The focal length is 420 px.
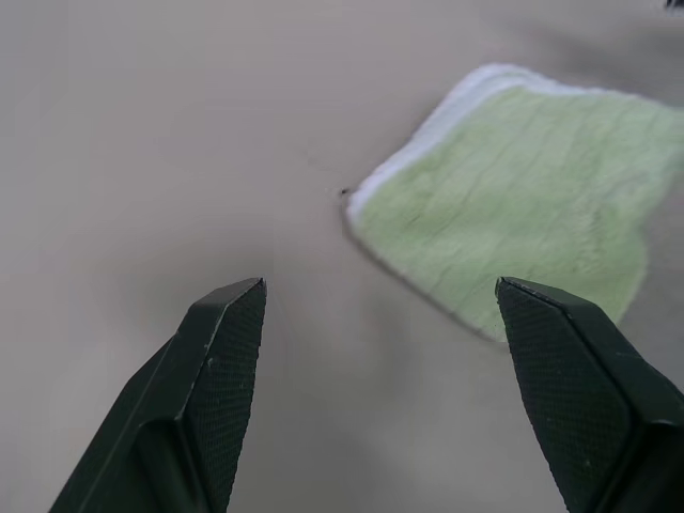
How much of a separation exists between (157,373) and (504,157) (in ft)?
0.652

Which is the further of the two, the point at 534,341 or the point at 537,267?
the point at 537,267

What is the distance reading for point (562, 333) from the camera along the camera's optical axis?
0.239 ft

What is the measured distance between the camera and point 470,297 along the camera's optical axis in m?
0.170

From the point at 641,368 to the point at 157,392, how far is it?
0.237 ft

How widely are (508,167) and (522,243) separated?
44 millimetres

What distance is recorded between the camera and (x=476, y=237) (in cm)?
18.8

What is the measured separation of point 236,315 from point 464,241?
12.9 cm

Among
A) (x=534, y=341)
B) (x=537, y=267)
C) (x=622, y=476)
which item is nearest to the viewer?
(x=622, y=476)

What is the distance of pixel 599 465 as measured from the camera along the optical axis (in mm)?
64

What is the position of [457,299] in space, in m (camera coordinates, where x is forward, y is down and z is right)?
(0.168, 0.017, 0.046)

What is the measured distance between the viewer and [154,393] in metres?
0.061

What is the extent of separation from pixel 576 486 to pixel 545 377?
1.8cm

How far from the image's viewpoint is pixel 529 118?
0.730 feet

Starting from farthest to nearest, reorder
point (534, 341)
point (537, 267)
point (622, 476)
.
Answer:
1. point (537, 267)
2. point (534, 341)
3. point (622, 476)

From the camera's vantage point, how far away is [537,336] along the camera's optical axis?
0.271ft

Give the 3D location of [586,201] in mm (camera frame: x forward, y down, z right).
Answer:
(203, -28, 119)

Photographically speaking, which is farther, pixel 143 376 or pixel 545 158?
pixel 545 158

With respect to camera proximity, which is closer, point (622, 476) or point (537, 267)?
point (622, 476)

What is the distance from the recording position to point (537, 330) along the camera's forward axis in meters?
0.083

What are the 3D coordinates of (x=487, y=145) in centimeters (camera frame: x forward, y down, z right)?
(21.7, -5.8, 7.5)

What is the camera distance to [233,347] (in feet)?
0.259
